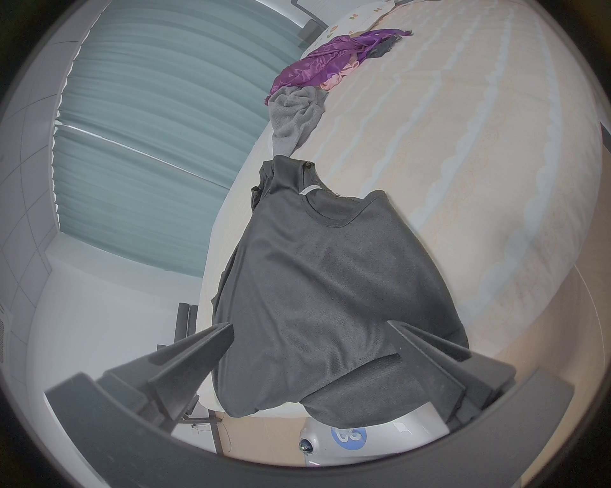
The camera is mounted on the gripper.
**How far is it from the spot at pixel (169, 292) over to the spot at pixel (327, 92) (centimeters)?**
around 277.6 cm

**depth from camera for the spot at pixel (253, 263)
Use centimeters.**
around 34.5 cm

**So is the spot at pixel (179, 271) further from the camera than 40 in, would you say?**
yes

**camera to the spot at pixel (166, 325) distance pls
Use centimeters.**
around 172.8 cm

